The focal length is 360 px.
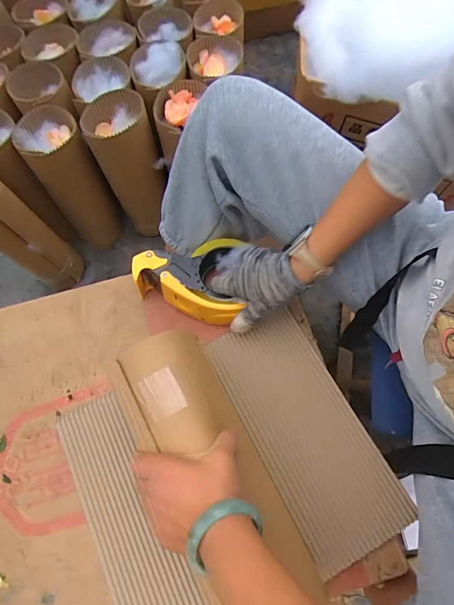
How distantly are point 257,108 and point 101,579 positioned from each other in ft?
1.750

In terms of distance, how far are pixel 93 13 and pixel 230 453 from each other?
0.727 m

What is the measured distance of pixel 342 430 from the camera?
1.491ft

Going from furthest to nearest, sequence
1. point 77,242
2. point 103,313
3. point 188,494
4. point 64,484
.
point 77,242 > point 103,313 > point 64,484 > point 188,494

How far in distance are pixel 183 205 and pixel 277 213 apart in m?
0.138

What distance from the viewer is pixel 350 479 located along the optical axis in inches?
17.08

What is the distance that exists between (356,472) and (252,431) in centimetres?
13.2

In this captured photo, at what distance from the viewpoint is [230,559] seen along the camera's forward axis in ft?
0.780

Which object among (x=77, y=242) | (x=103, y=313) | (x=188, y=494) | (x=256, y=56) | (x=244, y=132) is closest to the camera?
(x=188, y=494)

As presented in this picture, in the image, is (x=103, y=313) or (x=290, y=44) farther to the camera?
(x=290, y=44)

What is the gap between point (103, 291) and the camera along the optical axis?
51.4 centimetres

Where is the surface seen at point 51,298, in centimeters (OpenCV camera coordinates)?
(-24.8, -0.5, 50.4)

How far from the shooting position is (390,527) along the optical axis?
408 mm

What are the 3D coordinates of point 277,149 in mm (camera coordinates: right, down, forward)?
(54, -167, 391)

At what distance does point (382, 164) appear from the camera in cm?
32.8

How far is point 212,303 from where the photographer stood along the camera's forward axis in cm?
45.4

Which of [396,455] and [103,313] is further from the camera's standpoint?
[103,313]

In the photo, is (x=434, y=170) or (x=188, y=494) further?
(x=434, y=170)

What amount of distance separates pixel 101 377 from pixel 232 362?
173 millimetres

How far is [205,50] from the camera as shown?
1.978 ft

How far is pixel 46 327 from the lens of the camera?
491 mm

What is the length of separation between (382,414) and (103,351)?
38.2 cm

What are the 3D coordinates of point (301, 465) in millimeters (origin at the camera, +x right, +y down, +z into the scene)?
(91, 199, 441)
